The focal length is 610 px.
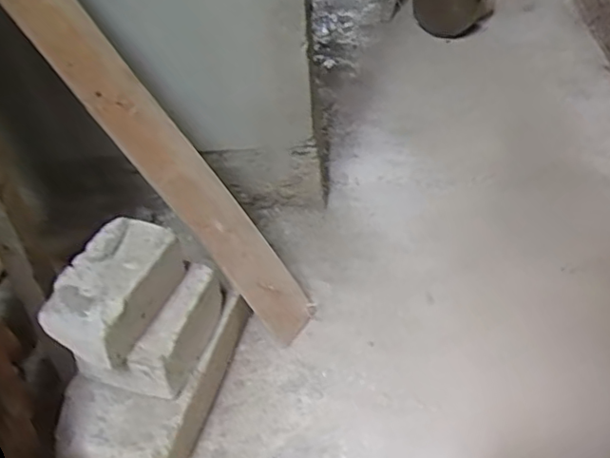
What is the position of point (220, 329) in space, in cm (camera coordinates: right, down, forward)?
(-14.1, 16.8, 102.9)

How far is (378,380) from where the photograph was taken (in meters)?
1.031

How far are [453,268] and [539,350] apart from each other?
0.731ft

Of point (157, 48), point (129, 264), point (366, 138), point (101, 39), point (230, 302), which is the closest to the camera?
point (129, 264)

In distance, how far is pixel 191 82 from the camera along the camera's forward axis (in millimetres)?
1133

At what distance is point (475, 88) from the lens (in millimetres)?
1772

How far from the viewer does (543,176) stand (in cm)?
140.8

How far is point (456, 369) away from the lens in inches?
40.83

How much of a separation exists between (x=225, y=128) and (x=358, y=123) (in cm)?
55.2

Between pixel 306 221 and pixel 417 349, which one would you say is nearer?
pixel 417 349

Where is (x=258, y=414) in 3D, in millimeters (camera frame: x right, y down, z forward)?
(-76, 306, 1010)

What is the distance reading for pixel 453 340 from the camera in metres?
1.077

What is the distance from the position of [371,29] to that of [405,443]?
1.550 m

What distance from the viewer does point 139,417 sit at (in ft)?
2.949

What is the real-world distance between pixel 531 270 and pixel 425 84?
32.94 inches

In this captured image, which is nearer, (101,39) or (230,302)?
(101,39)

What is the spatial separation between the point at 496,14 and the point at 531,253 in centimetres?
121.0

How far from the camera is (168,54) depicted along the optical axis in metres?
1.135

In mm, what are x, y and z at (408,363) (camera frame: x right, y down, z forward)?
(176, 230, 1048)

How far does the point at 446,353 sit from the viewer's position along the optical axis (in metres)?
1.059

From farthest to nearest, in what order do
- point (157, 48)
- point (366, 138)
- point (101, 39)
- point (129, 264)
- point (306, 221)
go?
point (366, 138) → point (306, 221) → point (157, 48) → point (101, 39) → point (129, 264)

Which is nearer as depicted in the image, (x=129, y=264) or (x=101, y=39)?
(x=129, y=264)

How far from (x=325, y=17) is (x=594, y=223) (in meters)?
1.292
